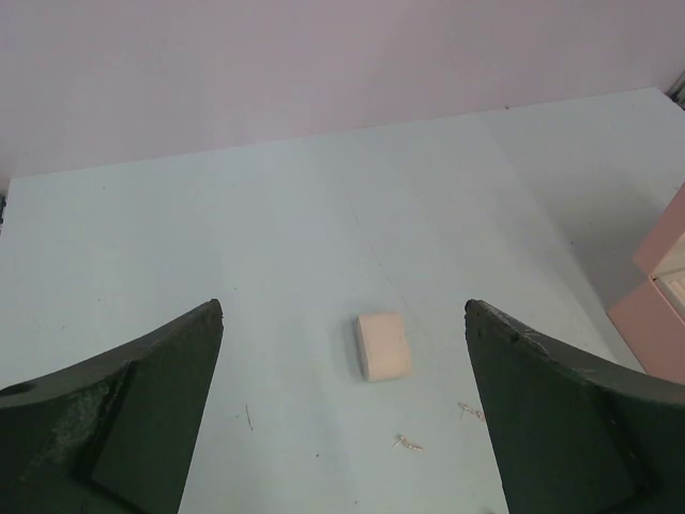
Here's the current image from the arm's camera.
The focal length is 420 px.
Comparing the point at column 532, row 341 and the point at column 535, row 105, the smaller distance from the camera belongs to the point at column 532, row 341.
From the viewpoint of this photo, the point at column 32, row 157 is five hundred twenty-eight millimetres away.
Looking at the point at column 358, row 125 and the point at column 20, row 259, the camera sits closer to the point at column 20, row 259.
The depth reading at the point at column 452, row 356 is four hundred fifty-four millimetres.
